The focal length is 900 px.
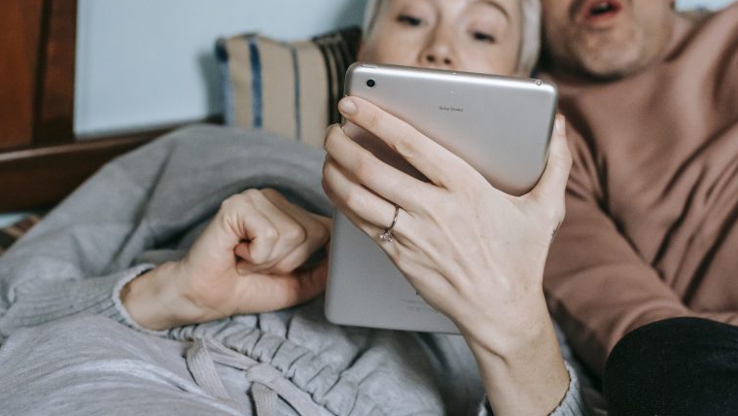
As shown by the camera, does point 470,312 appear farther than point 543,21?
No

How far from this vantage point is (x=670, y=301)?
118 cm

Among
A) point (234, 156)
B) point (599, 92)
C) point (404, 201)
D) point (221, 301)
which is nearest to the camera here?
point (404, 201)

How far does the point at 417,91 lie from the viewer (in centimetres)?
79

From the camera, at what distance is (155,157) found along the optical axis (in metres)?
1.32

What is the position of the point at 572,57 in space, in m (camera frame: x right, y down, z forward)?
(0.33, -0.24, 1.44)

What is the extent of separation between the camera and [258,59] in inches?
58.3

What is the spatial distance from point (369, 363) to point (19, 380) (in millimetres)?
368

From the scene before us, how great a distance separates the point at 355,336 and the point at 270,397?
0.57 feet

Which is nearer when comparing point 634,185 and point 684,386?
point 684,386

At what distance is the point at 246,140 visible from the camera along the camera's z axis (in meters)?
1.27

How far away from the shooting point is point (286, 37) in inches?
64.1

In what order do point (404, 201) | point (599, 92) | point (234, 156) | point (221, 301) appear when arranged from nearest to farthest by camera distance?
point (404, 201) → point (221, 301) → point (234, 156) → point (599, 92)

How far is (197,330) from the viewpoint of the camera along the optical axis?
104 cm

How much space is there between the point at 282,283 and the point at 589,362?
0.43 metres

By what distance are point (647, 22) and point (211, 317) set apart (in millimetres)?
857

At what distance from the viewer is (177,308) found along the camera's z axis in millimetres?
1003

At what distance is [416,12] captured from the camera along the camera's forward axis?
1.30 m

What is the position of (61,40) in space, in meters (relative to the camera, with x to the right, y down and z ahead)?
(-0.45, -0.25, 1.35)

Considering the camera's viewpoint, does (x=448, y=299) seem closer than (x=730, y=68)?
Yes

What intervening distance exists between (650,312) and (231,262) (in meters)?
0.54

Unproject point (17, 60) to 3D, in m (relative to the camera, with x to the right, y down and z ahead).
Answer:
(-0.52, -0.22, 1.34)

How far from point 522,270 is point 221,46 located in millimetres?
834
